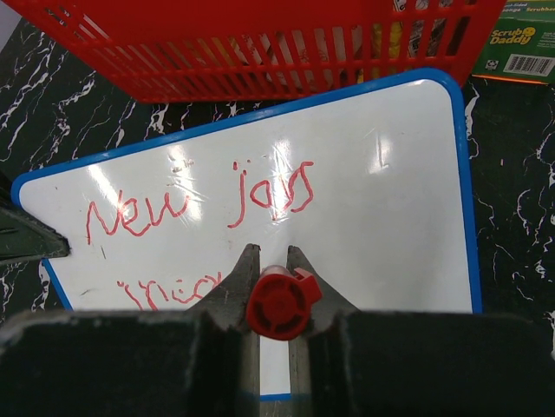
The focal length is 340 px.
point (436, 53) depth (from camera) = 10.6 inches
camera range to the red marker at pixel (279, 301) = 3.1 inches
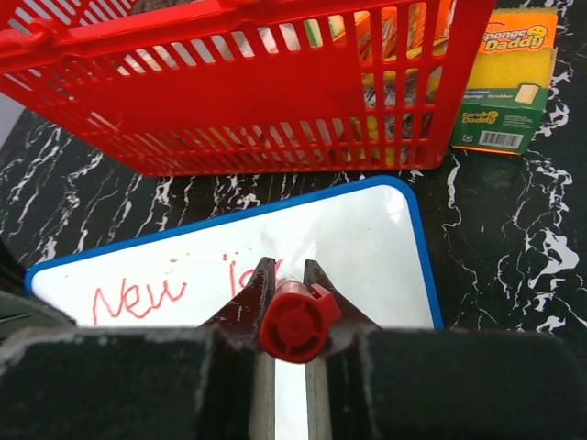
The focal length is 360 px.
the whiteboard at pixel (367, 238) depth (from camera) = 9.0 inches
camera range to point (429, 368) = 1.3 inches
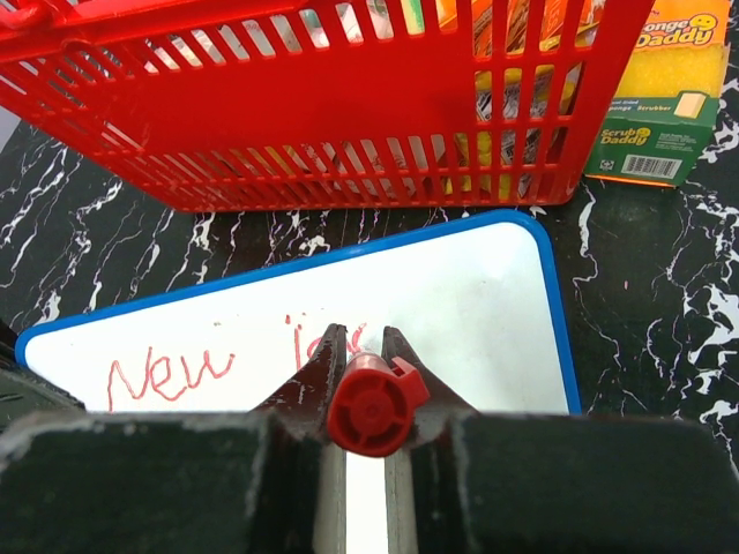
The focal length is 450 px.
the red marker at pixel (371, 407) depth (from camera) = 3.0 inches
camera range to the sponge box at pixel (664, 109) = 11.6 inches
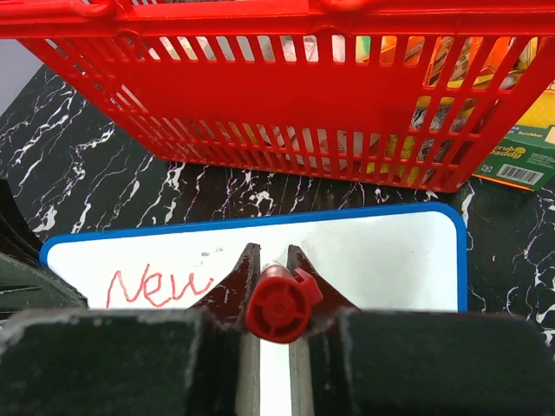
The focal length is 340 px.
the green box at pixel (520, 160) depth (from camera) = 12.7 inches
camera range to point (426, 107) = 10.1 inches
